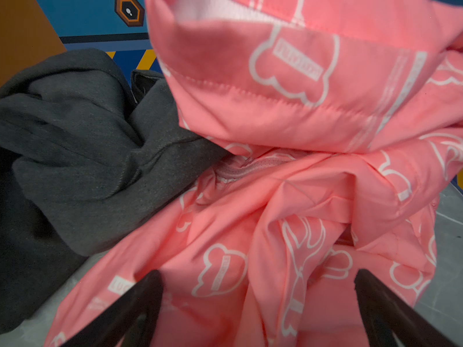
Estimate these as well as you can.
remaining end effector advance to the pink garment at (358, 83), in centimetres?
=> 1.8 centimeters
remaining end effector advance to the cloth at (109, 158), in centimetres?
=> 7.9 centimeters
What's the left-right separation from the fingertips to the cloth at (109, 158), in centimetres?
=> 11.4 centimeters left
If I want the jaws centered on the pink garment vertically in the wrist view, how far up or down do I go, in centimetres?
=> 8.1 centimeters up
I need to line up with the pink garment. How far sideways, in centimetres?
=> 3.9 centimeters right
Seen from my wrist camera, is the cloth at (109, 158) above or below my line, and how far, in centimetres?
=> 2.6 centimeters up
